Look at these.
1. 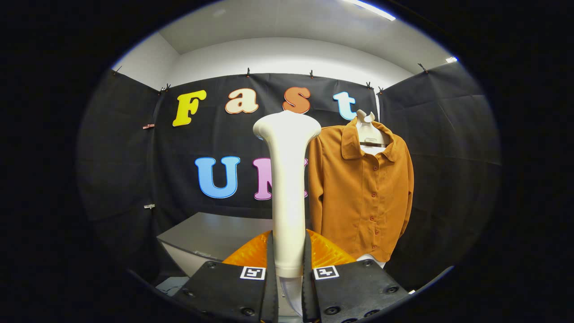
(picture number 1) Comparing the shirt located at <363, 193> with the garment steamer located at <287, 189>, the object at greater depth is the shirt.
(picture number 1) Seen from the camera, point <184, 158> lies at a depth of 0.827 meters.
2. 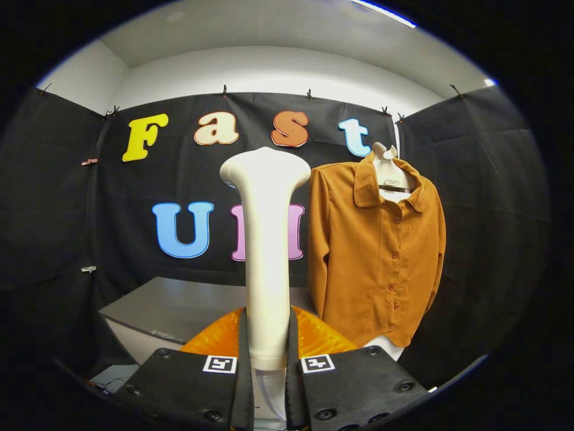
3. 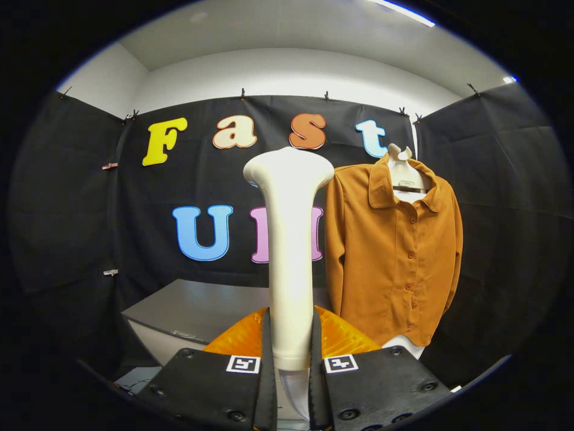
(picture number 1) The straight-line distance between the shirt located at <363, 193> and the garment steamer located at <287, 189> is 0.382 meters.
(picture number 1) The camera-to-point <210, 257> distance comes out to 0.279 meters.
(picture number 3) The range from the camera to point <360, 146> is 1.025 meters.
